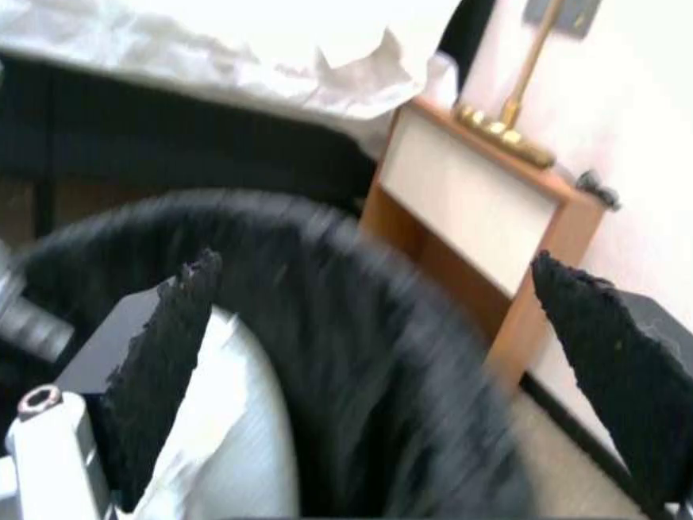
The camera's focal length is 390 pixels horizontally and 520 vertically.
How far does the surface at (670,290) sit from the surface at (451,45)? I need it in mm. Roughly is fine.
719 millimeters

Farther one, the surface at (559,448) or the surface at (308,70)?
the surface at (559,448)

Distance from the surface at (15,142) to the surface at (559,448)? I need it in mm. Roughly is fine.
1145 millimeters

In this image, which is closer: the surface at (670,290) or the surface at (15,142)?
the surface at (15,142)

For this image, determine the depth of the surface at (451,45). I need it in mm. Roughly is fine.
1126 millimeters

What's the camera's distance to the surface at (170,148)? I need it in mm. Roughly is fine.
695 millimeters

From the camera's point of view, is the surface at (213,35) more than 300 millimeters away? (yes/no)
yes

